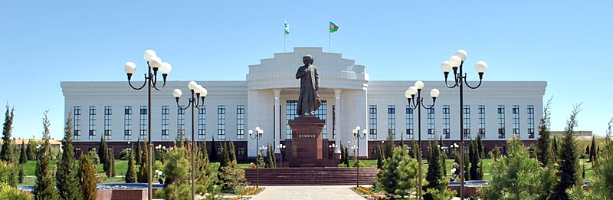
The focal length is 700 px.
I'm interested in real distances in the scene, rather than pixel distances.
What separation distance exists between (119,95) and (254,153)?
1322 centimetres

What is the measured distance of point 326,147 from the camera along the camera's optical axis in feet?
168

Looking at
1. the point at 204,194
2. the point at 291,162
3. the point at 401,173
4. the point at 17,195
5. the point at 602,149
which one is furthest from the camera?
the point at 291,162

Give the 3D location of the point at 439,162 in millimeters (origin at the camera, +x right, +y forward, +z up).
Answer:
(4409, 23078, -2058)

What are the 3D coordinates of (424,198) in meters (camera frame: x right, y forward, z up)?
(3.79, 22.44, -3.16)

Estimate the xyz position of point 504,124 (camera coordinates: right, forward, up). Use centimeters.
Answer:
(1759, 6178, -218)

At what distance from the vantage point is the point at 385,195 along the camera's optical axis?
2578cm

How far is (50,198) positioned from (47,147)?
175cm

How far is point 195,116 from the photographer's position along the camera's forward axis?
61812mm

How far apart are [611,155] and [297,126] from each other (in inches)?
1153

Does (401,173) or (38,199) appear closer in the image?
(38,199)

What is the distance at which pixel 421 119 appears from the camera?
203 ft

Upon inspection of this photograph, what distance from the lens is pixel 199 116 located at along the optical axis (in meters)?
61.1

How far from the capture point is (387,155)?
48781 millimetres

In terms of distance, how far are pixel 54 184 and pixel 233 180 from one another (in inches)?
590

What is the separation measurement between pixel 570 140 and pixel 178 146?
11913 mm

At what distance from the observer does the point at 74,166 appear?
750 inches

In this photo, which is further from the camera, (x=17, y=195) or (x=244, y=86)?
(x=244, y=86)

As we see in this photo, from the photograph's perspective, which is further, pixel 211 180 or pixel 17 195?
pixel 211 180

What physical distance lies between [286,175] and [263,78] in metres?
19.5

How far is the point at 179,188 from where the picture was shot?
18.3 metres

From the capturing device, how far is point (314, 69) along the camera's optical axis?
40.8 metres

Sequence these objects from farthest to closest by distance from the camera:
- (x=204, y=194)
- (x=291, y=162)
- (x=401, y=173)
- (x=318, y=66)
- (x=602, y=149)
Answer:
1. (x=318, y=66)
2. (x=291, y=162)
3. (x=401, y=173)
4. (x=204, y=194)
5. (x=602, y=149)
